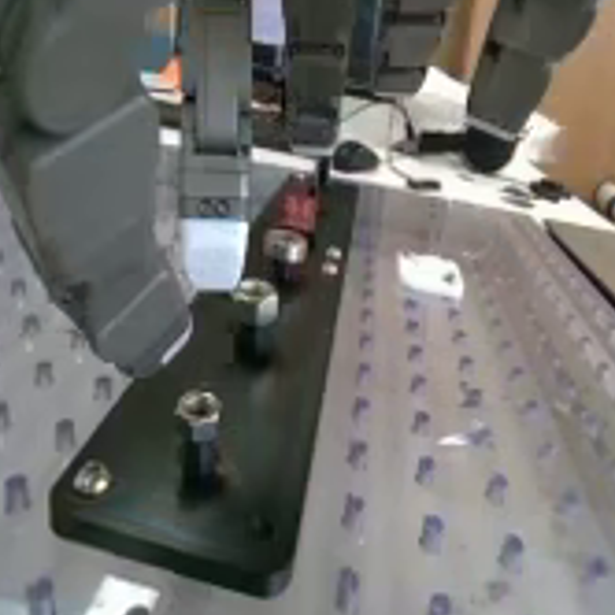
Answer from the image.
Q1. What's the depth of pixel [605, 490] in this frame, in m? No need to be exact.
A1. 0.19 meters

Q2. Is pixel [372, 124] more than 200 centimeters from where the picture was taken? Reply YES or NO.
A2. NO

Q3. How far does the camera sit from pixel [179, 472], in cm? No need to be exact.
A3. 15 centimeters

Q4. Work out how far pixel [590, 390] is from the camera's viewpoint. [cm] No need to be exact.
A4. 25 centimeters

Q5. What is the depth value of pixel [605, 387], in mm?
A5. 252 millimeters

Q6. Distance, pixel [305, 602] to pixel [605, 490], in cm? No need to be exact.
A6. 12 centimeters

